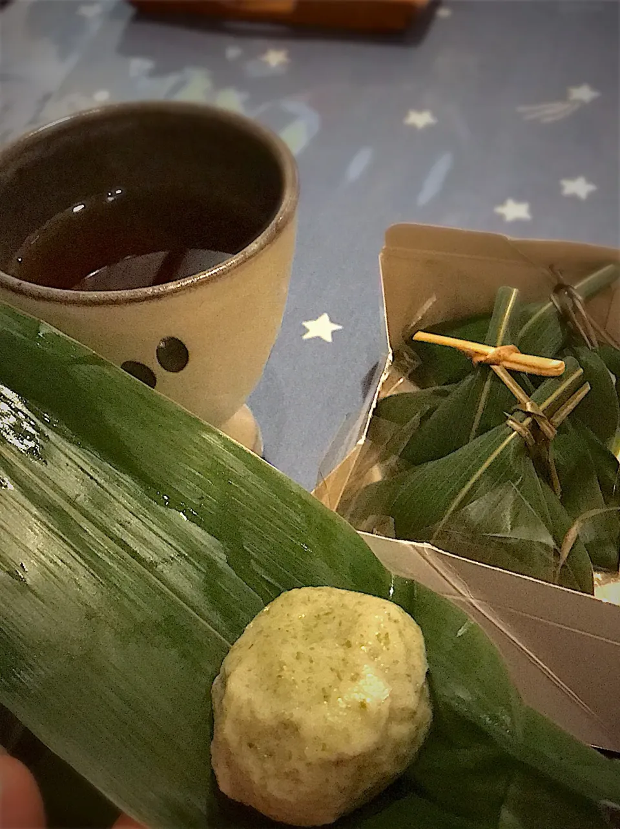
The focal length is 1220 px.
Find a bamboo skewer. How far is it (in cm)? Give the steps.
Position in the image: (506, 362)
Opposite edges: (414, 334), (563, 372)
Size in pixels = √((563 - 414)² + (372 - 334)²) = 154 px
Physical size ≈ 4.6 cm
Distance = focal length · physical size / size in pixels = 1220 · 4.6 / 154 = 36.4 cm
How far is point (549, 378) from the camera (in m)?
0.365
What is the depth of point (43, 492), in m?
0.333
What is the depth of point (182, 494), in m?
0.335
